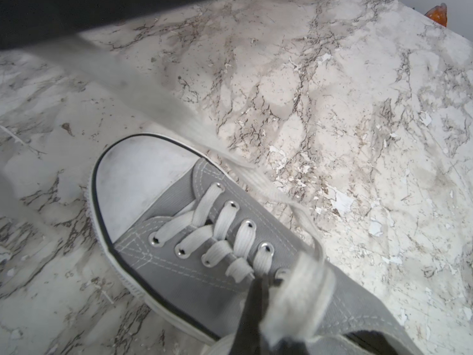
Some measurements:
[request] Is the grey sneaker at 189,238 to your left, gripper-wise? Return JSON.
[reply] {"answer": true}
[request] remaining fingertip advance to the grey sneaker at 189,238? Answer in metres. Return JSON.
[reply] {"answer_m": 0.031}
